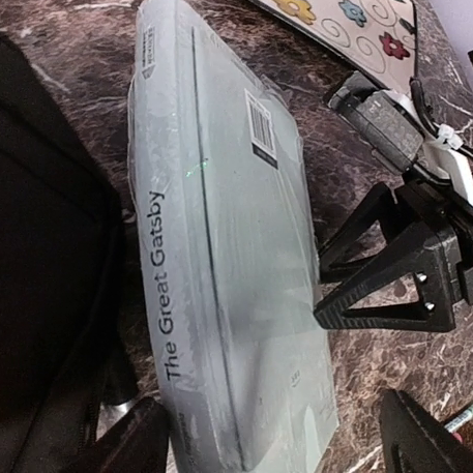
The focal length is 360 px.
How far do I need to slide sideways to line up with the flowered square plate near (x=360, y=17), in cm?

9.5 cm right

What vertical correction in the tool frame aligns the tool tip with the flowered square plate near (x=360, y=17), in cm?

15.9 cm up

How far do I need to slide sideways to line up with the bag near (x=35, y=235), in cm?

10.4 cm left

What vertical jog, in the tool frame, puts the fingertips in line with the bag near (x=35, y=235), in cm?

2.9 cm up

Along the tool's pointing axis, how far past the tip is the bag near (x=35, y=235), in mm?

56 mm

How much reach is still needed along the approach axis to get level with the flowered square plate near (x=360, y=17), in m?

0.327 m

